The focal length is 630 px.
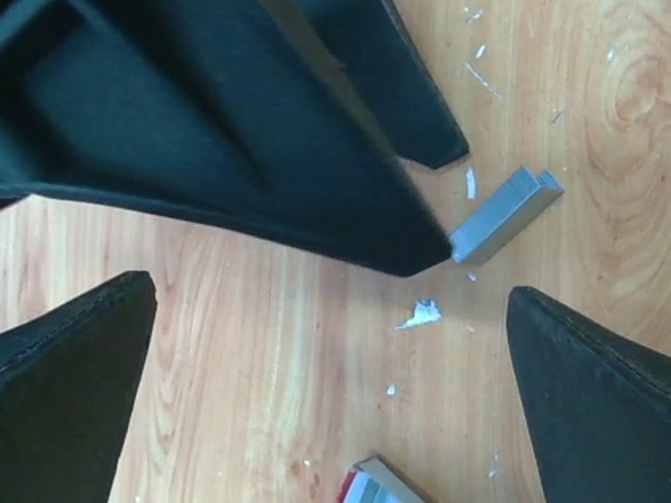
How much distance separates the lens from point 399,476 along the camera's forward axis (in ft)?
0.658

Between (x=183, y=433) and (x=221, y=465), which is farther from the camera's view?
(x=183, y=433)

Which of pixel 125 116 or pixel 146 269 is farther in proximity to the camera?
pixel 146 269

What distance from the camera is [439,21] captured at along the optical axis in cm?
18.7

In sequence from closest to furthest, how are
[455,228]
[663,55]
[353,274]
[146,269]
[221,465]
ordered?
[663,55] → [455,228] → [353,274] → [221,465] → [146,269]

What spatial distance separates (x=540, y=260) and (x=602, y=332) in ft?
0.191

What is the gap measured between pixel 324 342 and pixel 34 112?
132mm

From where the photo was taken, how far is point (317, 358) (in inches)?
8.93

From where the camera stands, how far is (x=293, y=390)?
23.6 centimetres

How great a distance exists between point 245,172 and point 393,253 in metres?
0.032

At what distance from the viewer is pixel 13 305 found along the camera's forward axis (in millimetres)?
451

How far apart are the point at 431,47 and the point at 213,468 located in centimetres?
19.4

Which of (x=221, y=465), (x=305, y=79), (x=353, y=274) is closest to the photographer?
(x=305, y=79)

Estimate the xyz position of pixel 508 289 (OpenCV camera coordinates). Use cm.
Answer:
(4.7, 1.0, 17.3)

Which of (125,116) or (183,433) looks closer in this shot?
(125,116)

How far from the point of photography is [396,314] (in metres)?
0.201

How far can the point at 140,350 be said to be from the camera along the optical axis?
14.1cm

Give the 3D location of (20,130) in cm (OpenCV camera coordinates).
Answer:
(-6.0, -2.3, 11.8)

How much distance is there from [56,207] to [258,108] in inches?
13.04

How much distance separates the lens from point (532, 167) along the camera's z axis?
0.167m

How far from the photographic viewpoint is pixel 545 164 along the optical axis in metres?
0.164

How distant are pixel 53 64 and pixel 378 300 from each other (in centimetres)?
12.5

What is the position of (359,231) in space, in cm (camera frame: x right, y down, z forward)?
(0.5, -0.4, 11.9)
